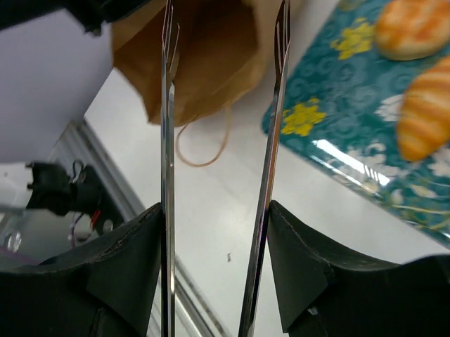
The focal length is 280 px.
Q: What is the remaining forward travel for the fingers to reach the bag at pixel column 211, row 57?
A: 37.6 centimeters.
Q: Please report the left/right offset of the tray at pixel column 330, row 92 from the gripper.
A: 15.1 centimeters right.
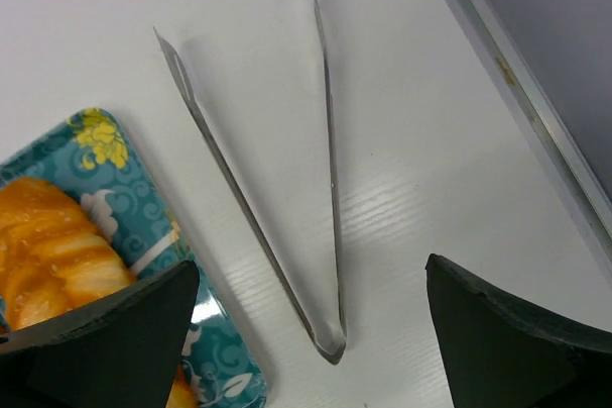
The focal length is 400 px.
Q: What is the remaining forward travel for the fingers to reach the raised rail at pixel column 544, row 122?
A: 16.8 centimeters.
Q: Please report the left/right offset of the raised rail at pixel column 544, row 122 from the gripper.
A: 17.6 centimeters right.
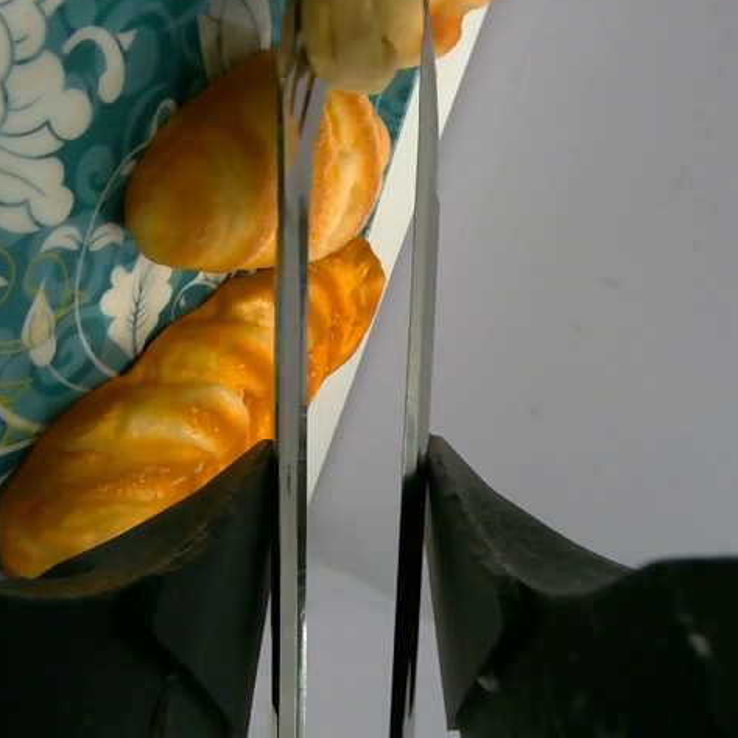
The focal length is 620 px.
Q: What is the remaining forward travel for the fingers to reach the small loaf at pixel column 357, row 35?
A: 8.0 centimeters.
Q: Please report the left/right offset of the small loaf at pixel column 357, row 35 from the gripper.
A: 0.2 centimeters right.
